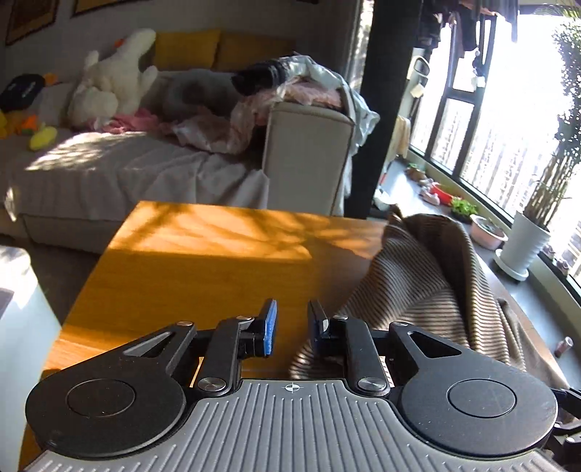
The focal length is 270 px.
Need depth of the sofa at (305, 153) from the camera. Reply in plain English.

Looking through the camera, the sofa at (305, 153) is about 75.2 cm away.

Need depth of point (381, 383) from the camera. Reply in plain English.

Looking through the camera, point (381, 383) is about 6.1 cm away.

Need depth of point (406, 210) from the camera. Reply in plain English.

Looking through the camera, point (406, 210) is about 202.0 cm away.

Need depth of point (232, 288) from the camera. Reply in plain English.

Looking through the camera, point (232, 288) is about 27.6 cm away.

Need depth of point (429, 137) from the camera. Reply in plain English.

Looking through the camera, point (429, 137) is about 310.4 cm away.

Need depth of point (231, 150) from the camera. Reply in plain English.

Looking through the camera, point (231, 150) is about 81.1 cm away.

